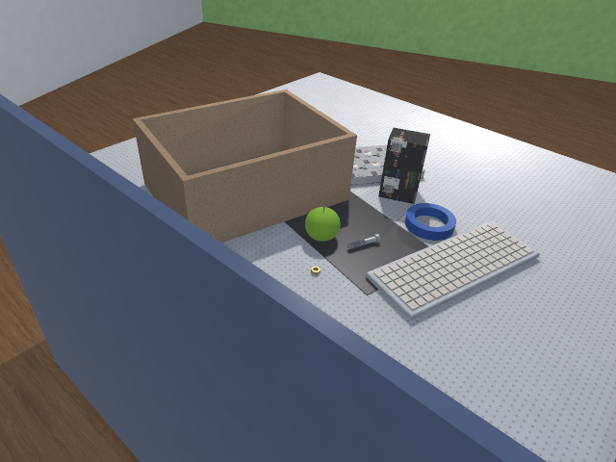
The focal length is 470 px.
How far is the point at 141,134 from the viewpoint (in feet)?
3.332

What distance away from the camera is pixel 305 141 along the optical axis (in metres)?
1.204

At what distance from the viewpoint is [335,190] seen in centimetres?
109.6

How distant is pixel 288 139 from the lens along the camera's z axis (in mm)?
1275

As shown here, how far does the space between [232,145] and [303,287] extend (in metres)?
0.493

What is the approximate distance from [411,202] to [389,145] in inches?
6.15

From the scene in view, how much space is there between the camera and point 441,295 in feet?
2.869

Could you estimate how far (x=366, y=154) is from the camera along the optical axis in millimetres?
1282

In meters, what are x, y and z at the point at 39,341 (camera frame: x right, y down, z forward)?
(-0.888, 0.365, 1.556)

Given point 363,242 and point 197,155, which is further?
point 197,155

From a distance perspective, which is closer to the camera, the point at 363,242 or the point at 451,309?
the point at 451,309

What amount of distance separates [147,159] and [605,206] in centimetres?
110.5

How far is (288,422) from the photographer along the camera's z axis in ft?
1.719

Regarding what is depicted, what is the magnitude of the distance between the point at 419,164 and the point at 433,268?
0.878ft

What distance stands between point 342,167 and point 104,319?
0.581m

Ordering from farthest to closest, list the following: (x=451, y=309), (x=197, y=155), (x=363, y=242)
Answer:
(x=197, y=155), (x=363, y=242), (x=451, y=309)

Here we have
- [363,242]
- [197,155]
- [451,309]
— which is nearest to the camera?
[451,309]

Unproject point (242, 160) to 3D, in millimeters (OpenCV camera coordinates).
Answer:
(-175, -189, 1259)

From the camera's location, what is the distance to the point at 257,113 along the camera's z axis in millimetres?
1206

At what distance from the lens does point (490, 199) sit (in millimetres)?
1179

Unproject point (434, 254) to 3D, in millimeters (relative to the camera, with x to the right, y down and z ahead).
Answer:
(259, 48, 971)

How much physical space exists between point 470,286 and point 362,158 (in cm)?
49.7

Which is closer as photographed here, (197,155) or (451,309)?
(451,309)
